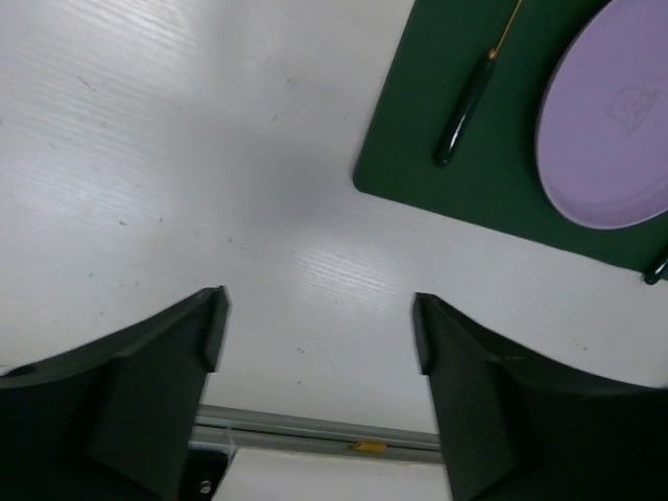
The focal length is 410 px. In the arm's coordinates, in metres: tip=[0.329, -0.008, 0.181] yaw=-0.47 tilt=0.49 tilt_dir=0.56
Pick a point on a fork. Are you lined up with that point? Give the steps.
Fork: at (464, 110)
Where the gripper would land: (264, 173)
Gap right in the image ≈ 0.151 m
Gap up in the image ≈ 0.042 m
Image right, in the arm's axes = (cos(yaw), sin(yaw)) = (cos(-0.47), sin(-0.47)) = (0.892, -0.453)
Image up, in the arm's axes = (-sin(yaw), cos(yaw)) = (0.453, 0.892)
Move = gap right × image right + gap up × image up = 0.151 × (0.892, -0.453) + 0.042 × (0.453, 0.892) = (0.154, -0.031) m
New position = tip + move = (0.329, -0.008) + (0.154, -0.031) = (0.483, -0.039) m
Distance to move = √(0.154² + (-0.031)²) = 0.157 m
Lined up (within 0.02 m)? 0.157 ≥ 0.02, so no
